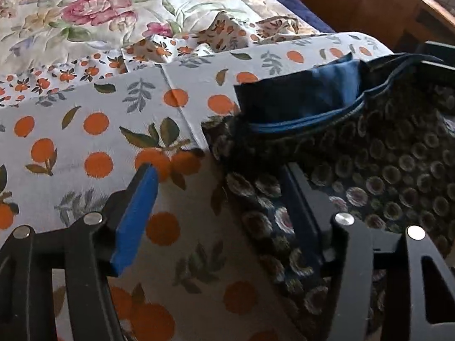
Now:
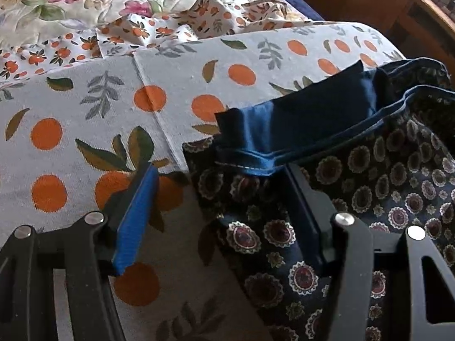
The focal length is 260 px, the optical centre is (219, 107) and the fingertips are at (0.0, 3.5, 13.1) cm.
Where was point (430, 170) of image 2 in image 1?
[409, 145]
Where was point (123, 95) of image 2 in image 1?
[155, 95]
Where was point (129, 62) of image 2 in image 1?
[158, 72]
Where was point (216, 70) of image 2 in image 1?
[227, 76]
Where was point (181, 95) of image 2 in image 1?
[199, 95]
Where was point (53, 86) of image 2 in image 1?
[99, 90]
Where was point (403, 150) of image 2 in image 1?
[381, 128]
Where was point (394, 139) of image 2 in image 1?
[373, 118]
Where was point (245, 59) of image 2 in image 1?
[250, 67]
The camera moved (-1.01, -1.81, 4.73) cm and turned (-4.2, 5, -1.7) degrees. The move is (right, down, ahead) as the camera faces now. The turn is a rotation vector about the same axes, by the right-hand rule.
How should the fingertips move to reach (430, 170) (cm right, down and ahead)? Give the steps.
In image 1: (409, 145)
Lens distortion: too large to triangulate
Depth by eye: about 14.6 cm
Right of the camera: about 16.2 cm
Down from the camera: about 4.9 cm
Offset = (right, down, depth) - fingertips = (16.2, 4.9, 14.6) - (0.0, 3.5, 13.1) = (16.2, 1.4, 1.5) cm
Would closing now pinch that exact spot? no
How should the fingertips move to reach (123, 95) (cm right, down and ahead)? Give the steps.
In image 1: (155, 95)
Lens distortion: small
Corrected for the turn = (155, 95) rotated by (4.2, -5, 1.7) degrees = (131, 73)
Disparity in y = 73 - 95 = -22 px
Pixels from centre = 73 - 107 = -34 px
Depth = (focal length * move down - pixels from centre * move ahead) / disparity = (260 * (-1.81) - (-34) * 4.73) / (-22) = (-470.6 - (-160.82)) / (-22) = -309.78 / (-22) = 14.1 cm
Right of the camera: about -5.5 cm
Down from the camera: about -0.7 cm
Offset = (right, down, depth) - fingertips = (-5.5, -0.7, 14.1) - (0.0, 3.5, 13.1) = (-5.5, -4.2, 1.0) cm
Would closing now pinch that exact spot? no
